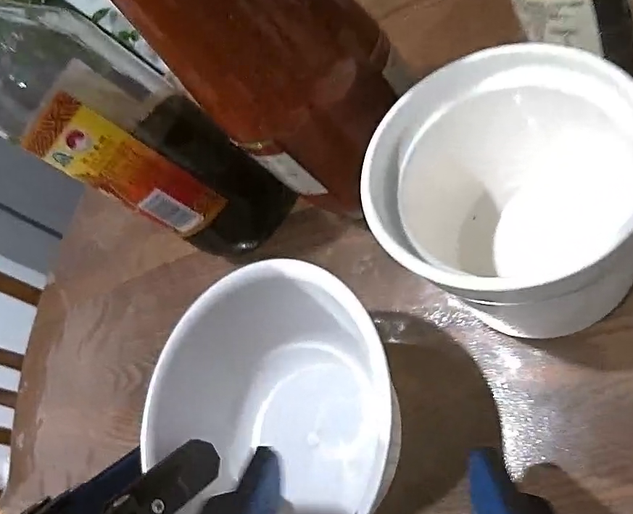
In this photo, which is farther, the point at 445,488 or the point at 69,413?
the point at 69,413

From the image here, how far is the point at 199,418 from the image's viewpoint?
0.603ft

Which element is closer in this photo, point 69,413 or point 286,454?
point 286,454

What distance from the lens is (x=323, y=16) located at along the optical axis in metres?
0.138

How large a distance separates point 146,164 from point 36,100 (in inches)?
2.42

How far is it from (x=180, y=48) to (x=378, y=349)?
4.68 inches

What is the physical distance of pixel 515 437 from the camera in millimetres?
130

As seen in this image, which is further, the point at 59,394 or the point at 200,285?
the point at 59,394

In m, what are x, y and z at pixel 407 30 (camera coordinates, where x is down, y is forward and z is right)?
(-0.157, 0.274, 0.056)

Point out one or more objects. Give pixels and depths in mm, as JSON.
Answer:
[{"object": "bowl", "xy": [269, 367], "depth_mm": 193}]

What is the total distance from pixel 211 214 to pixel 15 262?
1.871 meters

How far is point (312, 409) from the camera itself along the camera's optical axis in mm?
180

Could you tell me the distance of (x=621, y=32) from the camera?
110mm

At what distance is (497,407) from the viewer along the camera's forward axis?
0.139m

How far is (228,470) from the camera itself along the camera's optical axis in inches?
7.12

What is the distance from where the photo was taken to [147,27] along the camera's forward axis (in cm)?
13.2

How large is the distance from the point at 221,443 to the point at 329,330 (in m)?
0.075

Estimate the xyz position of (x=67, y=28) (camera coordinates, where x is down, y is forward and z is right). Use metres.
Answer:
(-0.105, 0.156, -0.110)
